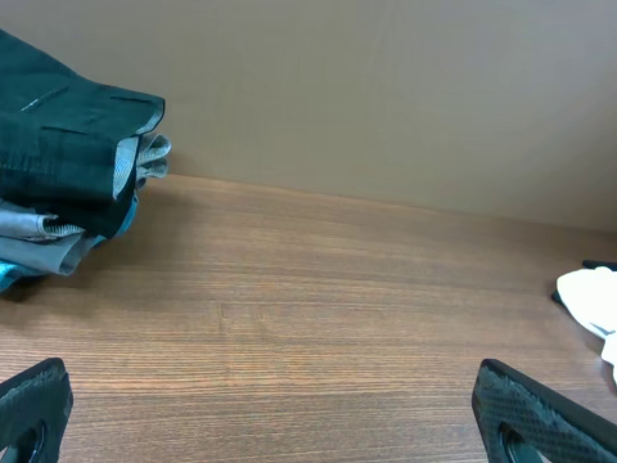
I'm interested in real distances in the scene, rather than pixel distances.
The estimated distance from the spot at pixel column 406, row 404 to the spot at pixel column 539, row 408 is 28.6 centimeters.
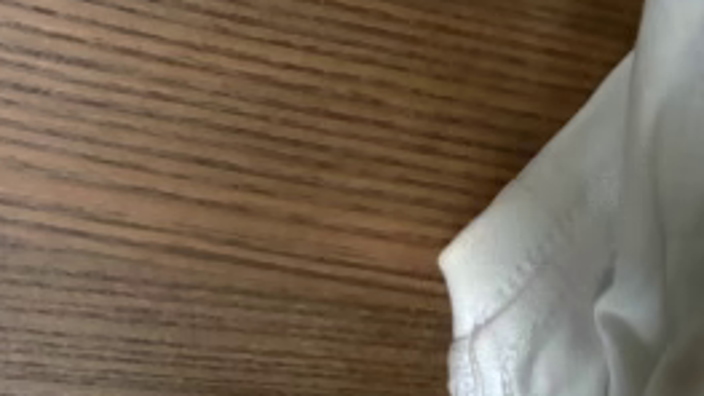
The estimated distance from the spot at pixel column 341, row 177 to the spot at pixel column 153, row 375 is 4.5 centimeters.
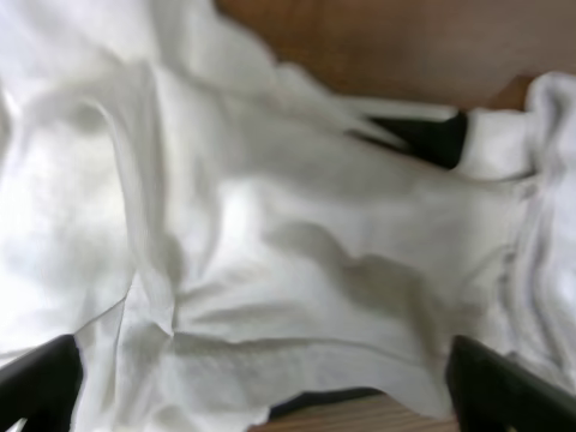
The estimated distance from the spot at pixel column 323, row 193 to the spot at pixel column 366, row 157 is 2.2 centimeters.
